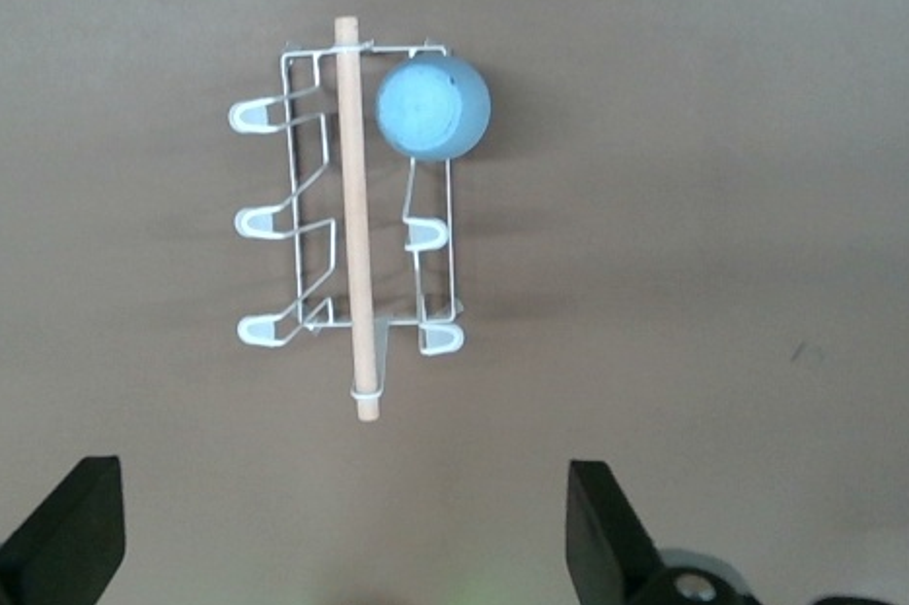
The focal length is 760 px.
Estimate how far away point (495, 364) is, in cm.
66.0
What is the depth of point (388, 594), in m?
0.71
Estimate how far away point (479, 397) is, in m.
0.67
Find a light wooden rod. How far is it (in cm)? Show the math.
Pixel: (349, 222)
Endpoints: (346, 16), (367, 420)
Size in the image = sqrt((367 - 346)^2 + (420 - 16)^2) = 405 px
True size ≈ 25.1 cm
Distance = focal length * true size / size in the image = 760 * 25.1 / 405 = 47.1 cm
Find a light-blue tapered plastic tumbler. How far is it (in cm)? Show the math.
Pixel: (435, 107)
Endpoints: (434, 55), (434, 160)
Size in the image = 160 - 55 = 105 px
True size ≈ 6.5 cm
Distance = focal length * true size / size in the image = 760 * 6.5 / 105 = 47.0 cm
